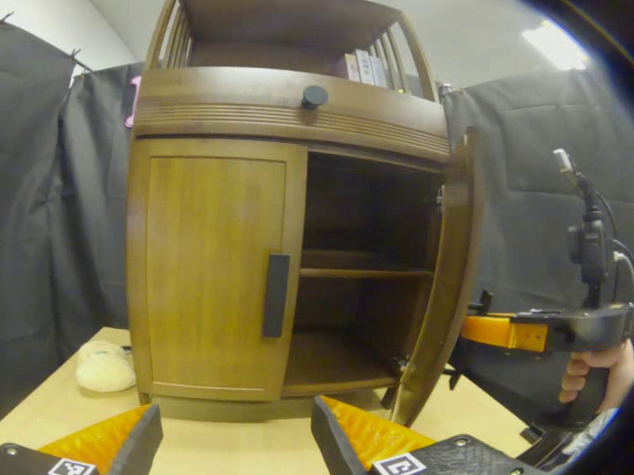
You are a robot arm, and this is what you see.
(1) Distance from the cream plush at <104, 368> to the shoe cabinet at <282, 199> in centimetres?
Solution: 56.2 centimetres
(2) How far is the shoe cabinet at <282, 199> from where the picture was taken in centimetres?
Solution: 47.0 centimetres
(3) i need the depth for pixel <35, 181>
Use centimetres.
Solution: 74.9 centimetres
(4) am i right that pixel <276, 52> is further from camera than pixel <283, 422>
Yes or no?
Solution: Yes
